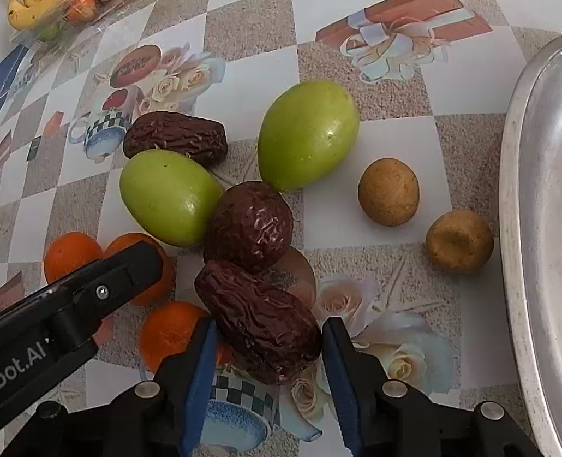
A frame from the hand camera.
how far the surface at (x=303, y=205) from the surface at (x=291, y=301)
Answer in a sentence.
Between the surface at (x=303, y=205) and the surface at (x=291, y=301), the distance is 47 mm.

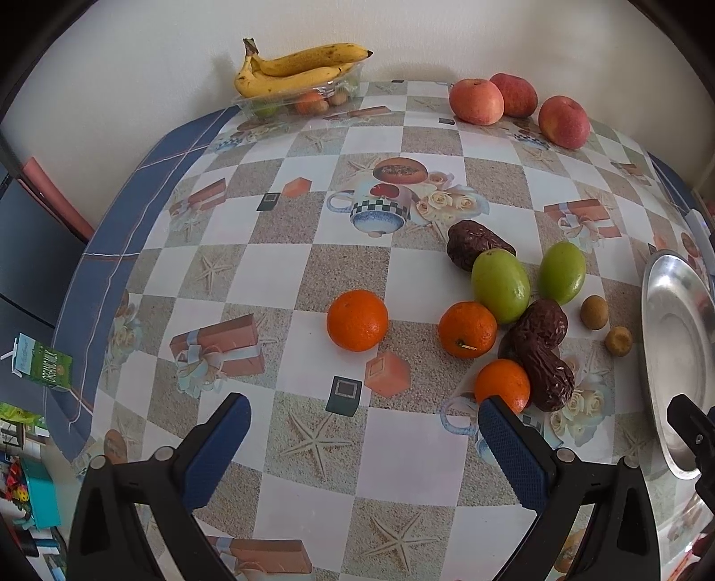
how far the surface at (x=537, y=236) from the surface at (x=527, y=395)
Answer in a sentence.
Between the surface at (x=537, y=236) and the surface at (x=527, y=395), the distance is 143 mm.

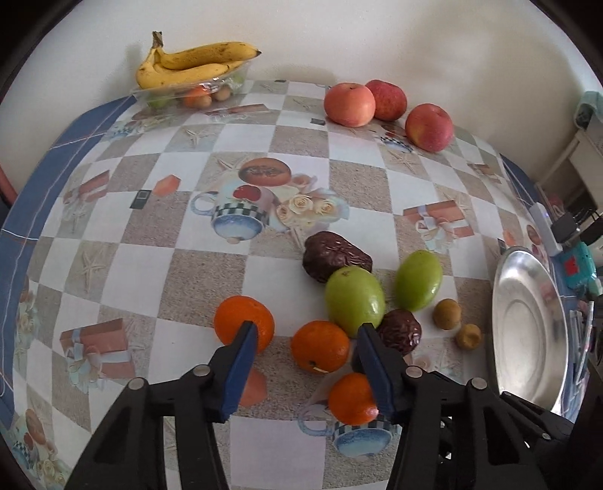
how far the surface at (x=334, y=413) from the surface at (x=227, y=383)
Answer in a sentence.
Between the surface at (x=334, y=413) and the surface at (x=227, y=383), the distance is 81 mm.

